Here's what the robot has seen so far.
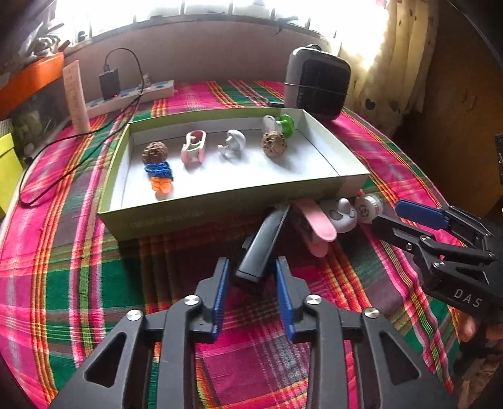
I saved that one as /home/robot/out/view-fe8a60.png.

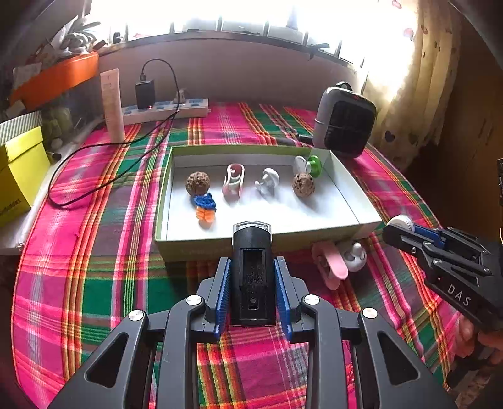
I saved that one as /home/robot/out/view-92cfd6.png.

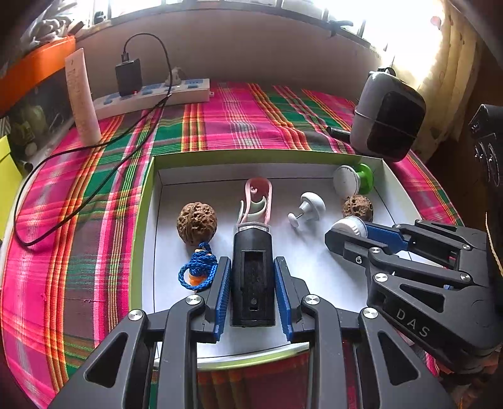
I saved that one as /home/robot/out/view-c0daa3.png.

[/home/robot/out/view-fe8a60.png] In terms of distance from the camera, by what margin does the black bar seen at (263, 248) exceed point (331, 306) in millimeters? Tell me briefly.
Around 44 millimeters deeper.
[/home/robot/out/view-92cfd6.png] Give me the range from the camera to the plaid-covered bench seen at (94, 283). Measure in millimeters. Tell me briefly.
Close to 133 millimeters.
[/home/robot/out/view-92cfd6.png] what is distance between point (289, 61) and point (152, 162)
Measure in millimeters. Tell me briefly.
Around 517 millimeters.
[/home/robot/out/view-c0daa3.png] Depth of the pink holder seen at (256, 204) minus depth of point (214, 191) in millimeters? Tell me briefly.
That's about -23 millimeters.
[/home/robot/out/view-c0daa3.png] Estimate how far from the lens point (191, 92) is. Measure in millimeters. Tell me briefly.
Its depth is about 266 millimeters.
